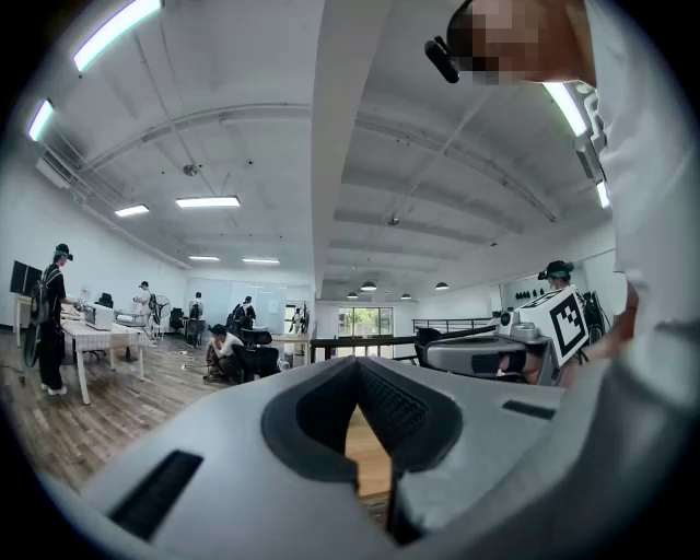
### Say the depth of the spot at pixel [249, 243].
17.4ft

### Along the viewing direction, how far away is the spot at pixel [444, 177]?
8.2ft

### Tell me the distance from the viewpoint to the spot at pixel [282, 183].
9.2ft

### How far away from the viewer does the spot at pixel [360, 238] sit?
16.8ft

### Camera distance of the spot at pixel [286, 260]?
19.4ft

